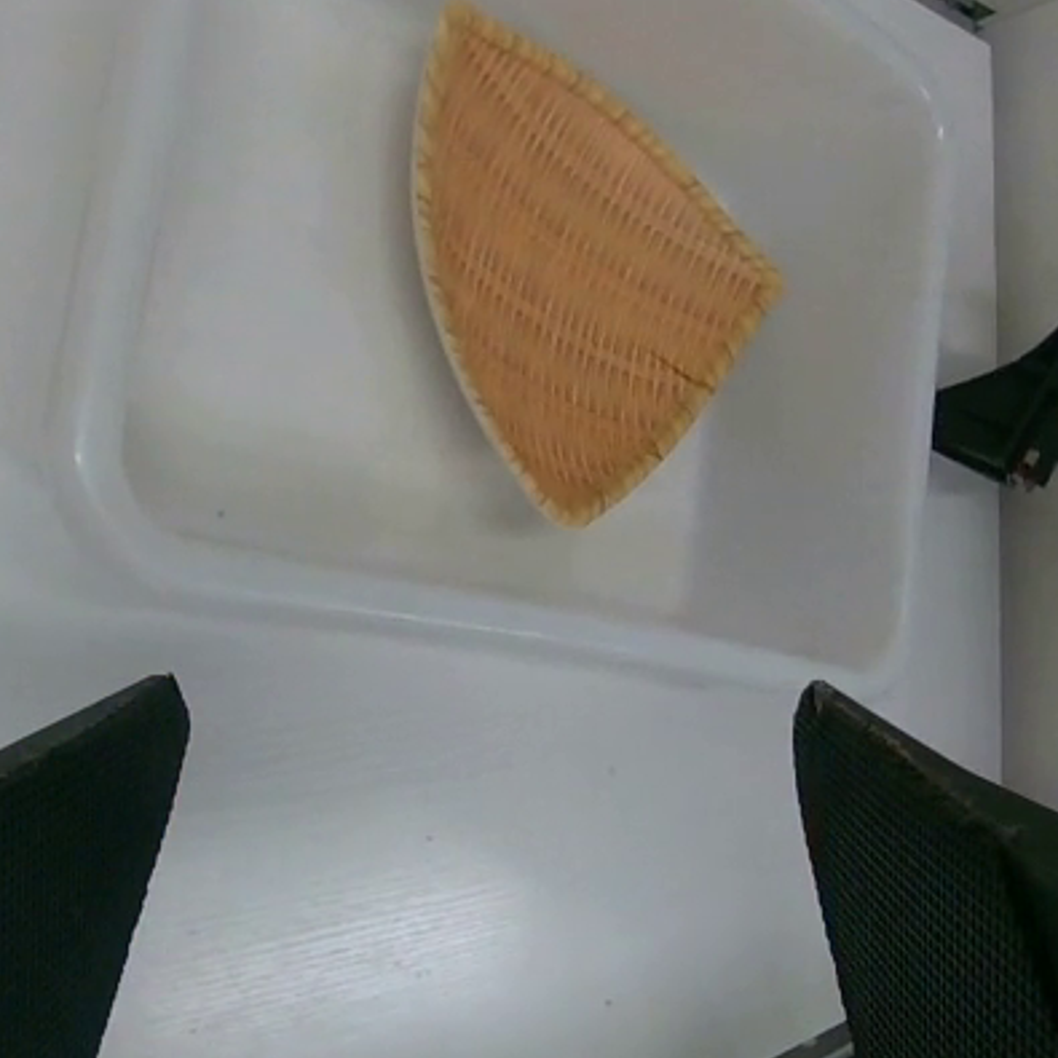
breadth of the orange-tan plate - 192 millimeters
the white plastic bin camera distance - 338 millimeters
